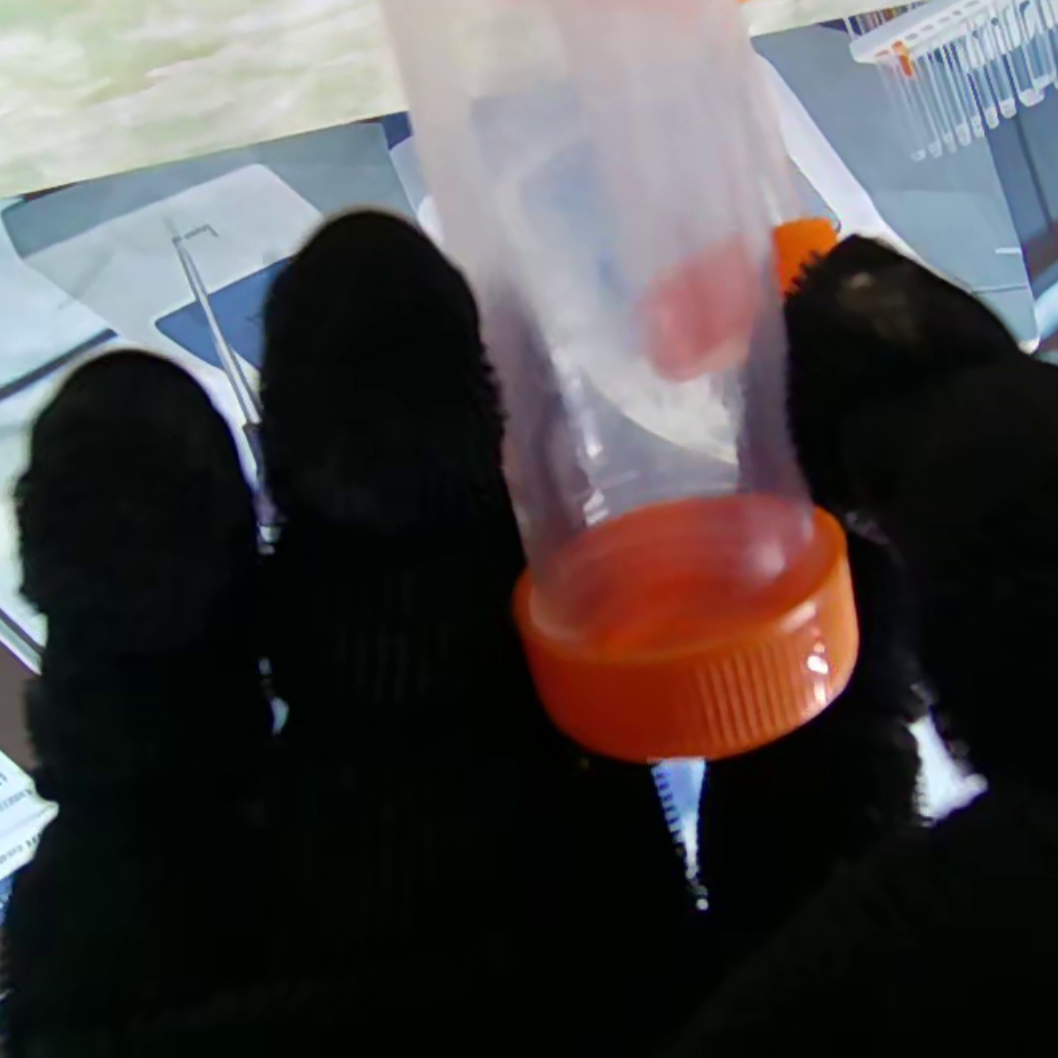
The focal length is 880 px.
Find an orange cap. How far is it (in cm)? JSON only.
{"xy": [687, 660], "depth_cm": 8.9}
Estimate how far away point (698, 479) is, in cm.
10.0
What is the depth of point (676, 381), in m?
0.10
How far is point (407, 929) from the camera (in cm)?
7.6
